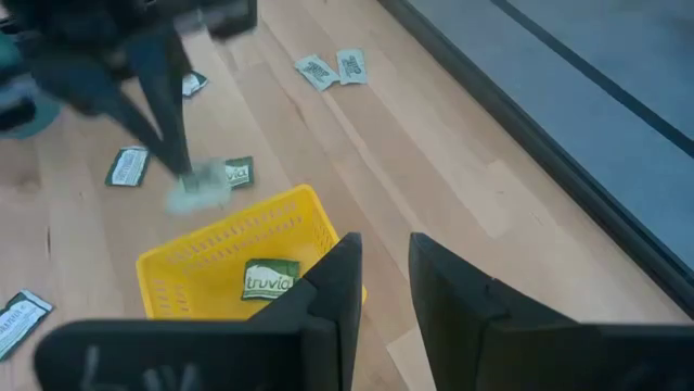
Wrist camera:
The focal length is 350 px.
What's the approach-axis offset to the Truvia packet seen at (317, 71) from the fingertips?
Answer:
376 mm
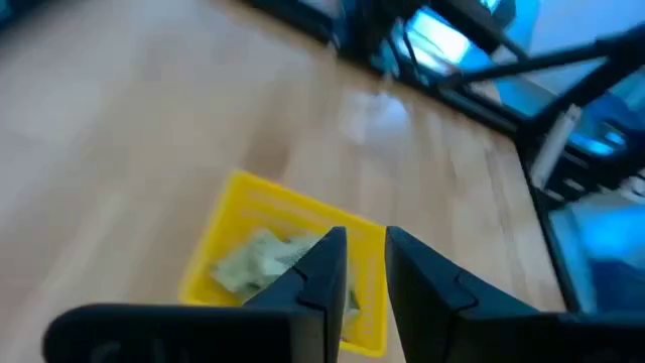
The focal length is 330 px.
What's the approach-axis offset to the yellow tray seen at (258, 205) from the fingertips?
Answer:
174 mm
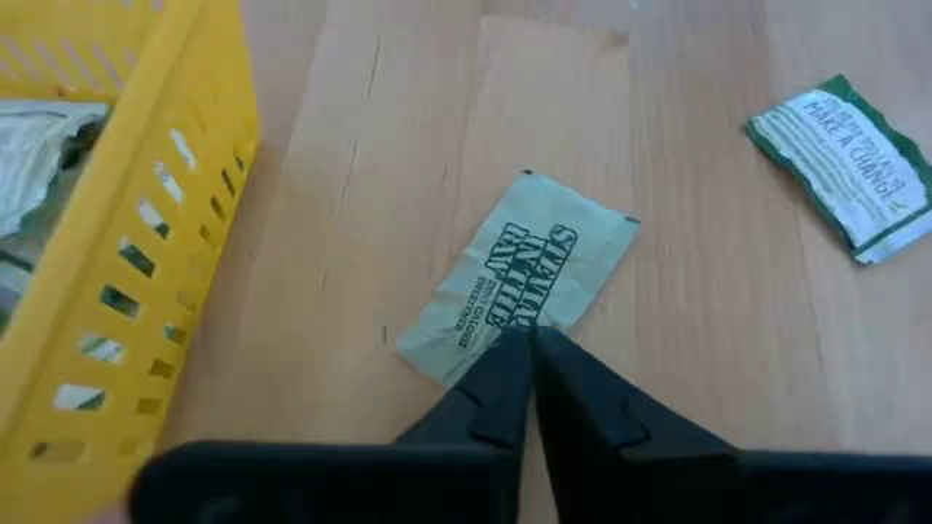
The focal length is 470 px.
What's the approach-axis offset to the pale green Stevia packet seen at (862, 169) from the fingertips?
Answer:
37 mm
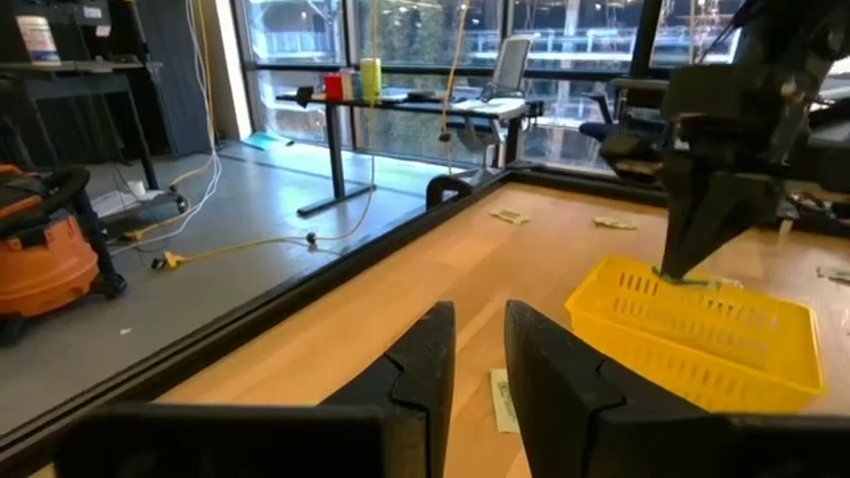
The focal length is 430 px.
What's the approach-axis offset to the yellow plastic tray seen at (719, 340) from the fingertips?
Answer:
208 mm
